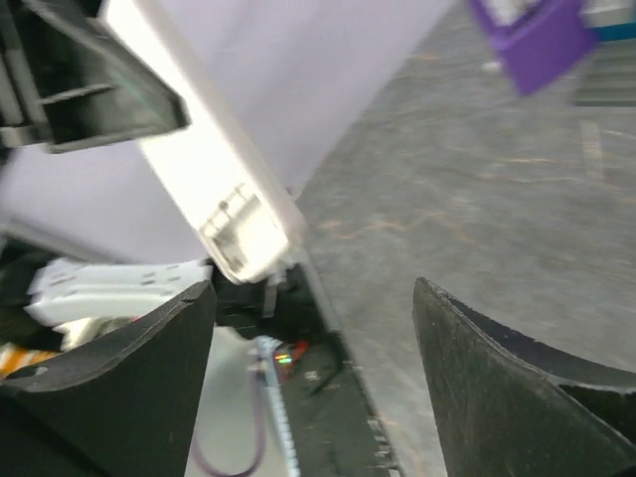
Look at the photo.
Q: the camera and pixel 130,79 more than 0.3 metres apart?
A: No
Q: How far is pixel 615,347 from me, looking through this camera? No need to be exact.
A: 30 centimetres
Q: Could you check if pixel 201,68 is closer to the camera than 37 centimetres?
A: Yes
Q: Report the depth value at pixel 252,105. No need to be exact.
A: 71 centimetres
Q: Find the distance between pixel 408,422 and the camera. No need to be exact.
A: 40 centimetres
